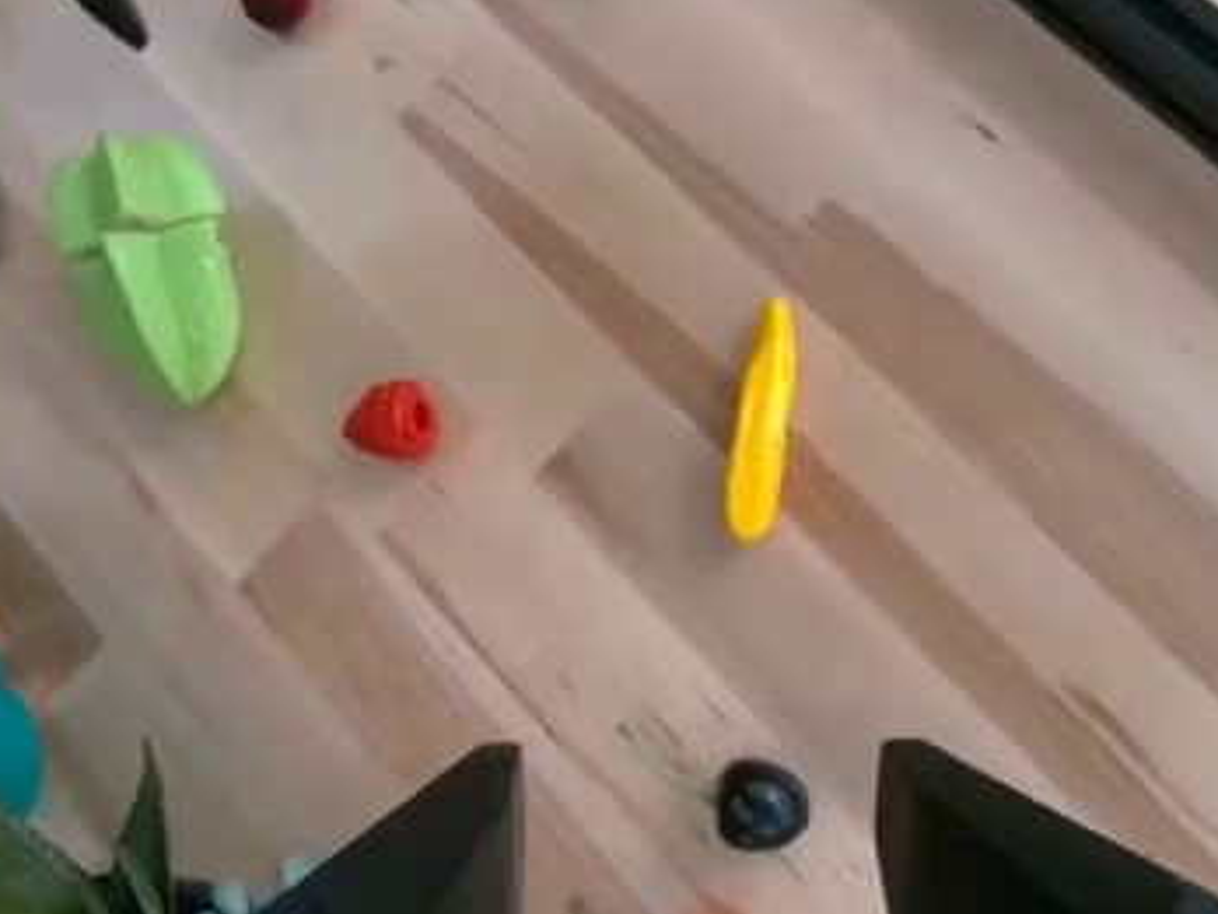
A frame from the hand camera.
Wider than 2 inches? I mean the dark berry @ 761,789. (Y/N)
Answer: N
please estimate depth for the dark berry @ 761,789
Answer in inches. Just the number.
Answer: 11.3
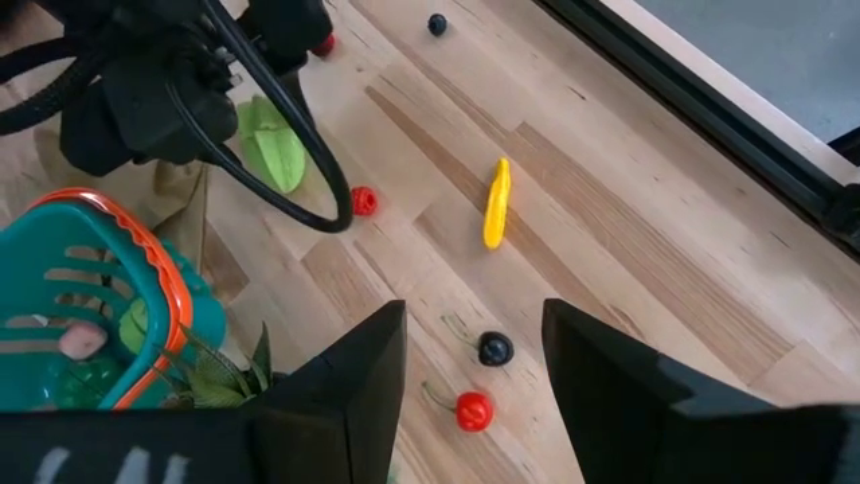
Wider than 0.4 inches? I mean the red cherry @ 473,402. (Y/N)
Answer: Y
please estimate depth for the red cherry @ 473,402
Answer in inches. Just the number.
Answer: 11.6
